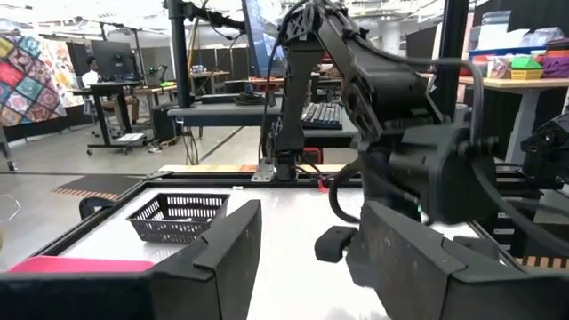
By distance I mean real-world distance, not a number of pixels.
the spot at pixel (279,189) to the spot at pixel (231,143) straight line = 361.7 cm.
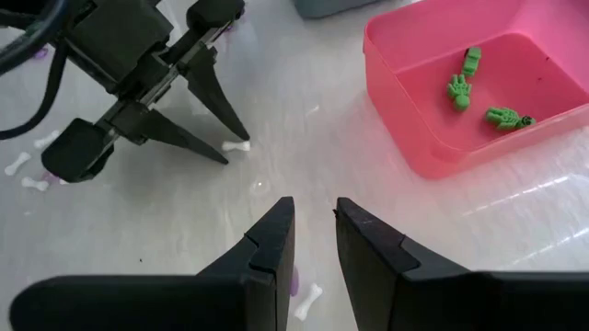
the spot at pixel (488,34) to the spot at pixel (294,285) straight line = 28.6 cm.
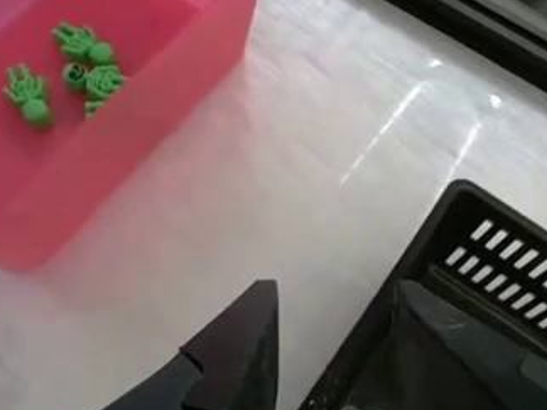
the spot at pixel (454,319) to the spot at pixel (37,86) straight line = 23.9 cm.
